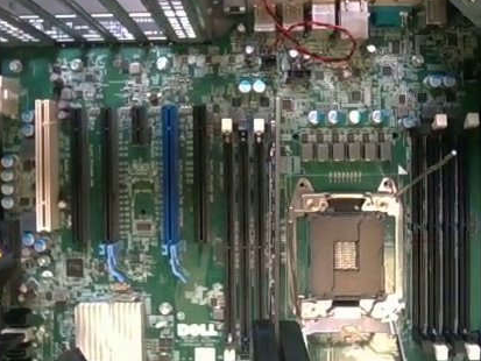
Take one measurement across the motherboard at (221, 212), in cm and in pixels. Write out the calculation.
Actual span ≈ 30.9 cm
Edges: (20, 224), (478, 199)
Span in the image = √((478 − 20)² + (224 − 199)²) = 459 px
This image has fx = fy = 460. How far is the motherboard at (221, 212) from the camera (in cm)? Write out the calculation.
Depth = focal length × actual span ÷ span in the image = 460 × 30.9 ÷ 459 = 31.0 cm
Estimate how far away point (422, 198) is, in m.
0.304
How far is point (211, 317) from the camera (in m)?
0.311
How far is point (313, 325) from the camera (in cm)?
29.8
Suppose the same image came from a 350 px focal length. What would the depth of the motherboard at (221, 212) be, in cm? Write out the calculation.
Depth = focal length × actual span ÷ span in the image = 350 × 30.9 ÷ 459 = 23.6 cm
